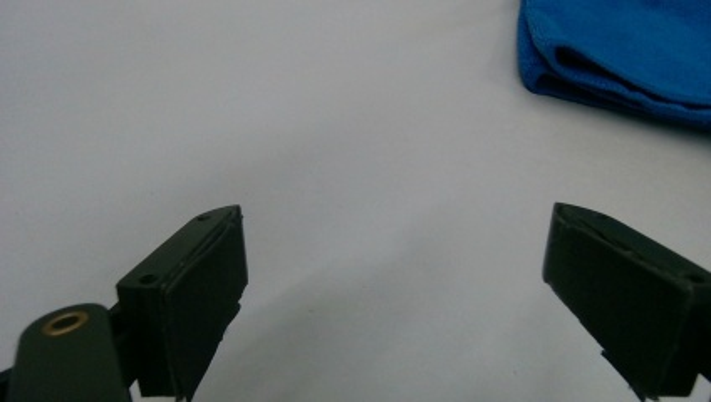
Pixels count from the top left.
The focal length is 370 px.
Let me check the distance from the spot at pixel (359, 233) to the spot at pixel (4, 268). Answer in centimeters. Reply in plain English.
The estimated distance from the spot at pixel (4, 268) to the spot at pixel (359, 233) is 12.8 centimeters.
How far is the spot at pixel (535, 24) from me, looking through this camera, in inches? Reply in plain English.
The distance from the camera to the spot at pixel (535, 24) is 9.1 inches.
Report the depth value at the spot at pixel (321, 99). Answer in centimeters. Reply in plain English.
From the lens, the spot at pixel (321, 99) is about 19.6 centimeters away.
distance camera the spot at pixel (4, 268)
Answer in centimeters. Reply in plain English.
Looking through the camera, the spot at pixel (4, 268) is about 12.8 centimeters away.
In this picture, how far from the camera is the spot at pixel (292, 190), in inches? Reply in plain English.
The distance between the lens and the spot at pixel (292, 190) is 6.3 inches.
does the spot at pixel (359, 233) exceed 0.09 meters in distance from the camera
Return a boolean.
true
